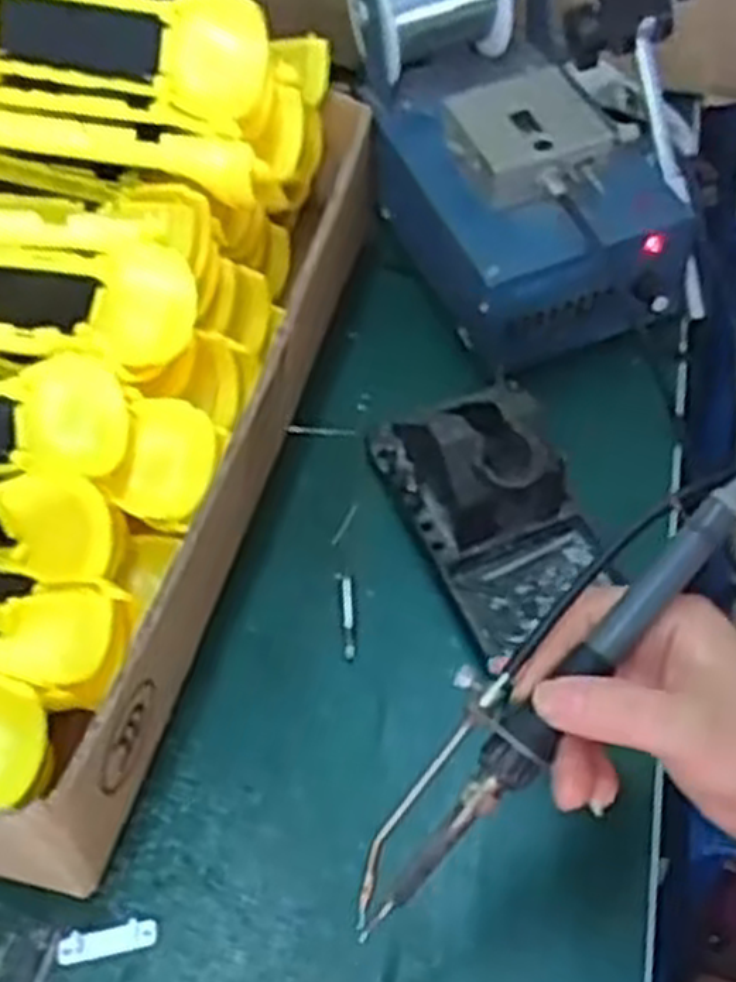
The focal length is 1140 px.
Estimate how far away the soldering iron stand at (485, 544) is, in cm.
51.0
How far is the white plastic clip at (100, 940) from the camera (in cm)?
43.7
